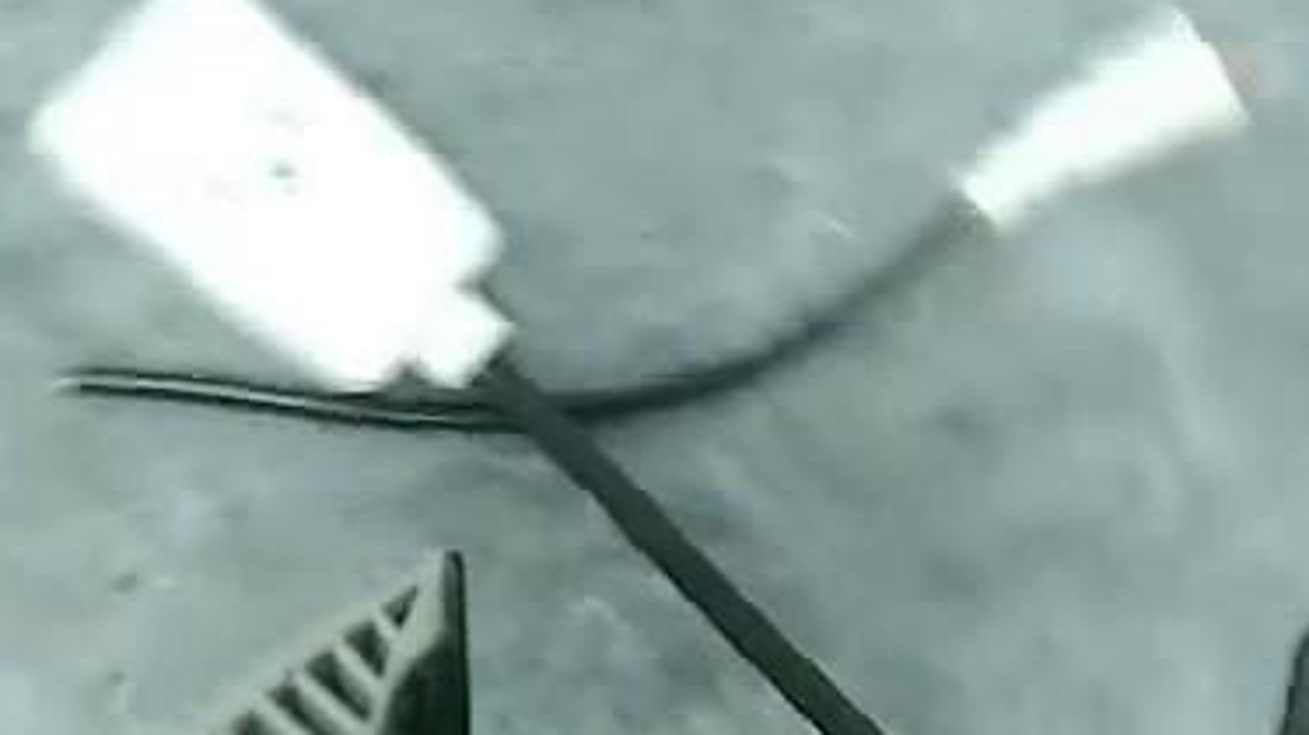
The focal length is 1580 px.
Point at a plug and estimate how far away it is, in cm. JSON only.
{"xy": [208, 131], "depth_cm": 19.1}
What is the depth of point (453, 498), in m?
0.201
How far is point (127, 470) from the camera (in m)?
0.196
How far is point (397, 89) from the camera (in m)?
0.220
